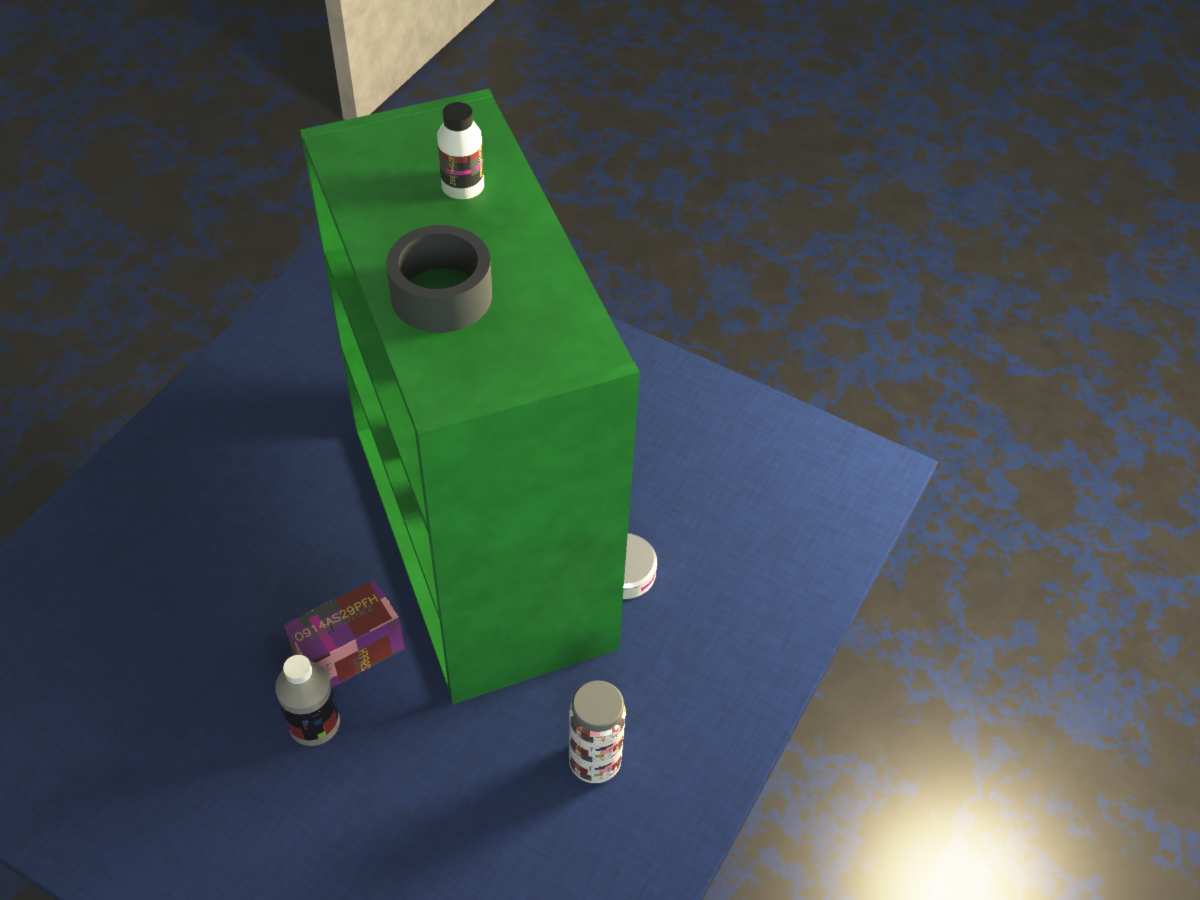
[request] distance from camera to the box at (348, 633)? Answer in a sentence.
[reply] It's roughly 1.63 m from the lens.
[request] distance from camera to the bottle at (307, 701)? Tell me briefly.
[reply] Close to 1.54 m.
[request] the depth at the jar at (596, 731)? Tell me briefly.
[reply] Maybe 1.49 m.
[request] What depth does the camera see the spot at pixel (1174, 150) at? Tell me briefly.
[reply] Maybe 3.36 m.
